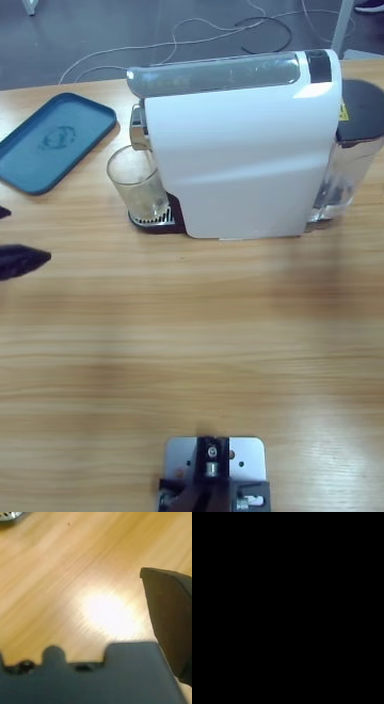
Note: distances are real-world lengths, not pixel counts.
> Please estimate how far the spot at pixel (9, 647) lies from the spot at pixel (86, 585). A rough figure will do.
5 inches
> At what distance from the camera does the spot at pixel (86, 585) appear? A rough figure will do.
12 inches
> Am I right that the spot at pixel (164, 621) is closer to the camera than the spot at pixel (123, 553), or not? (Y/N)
Y
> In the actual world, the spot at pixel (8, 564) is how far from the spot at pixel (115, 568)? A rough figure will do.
5 inches
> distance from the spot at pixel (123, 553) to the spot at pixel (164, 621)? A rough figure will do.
9 inches
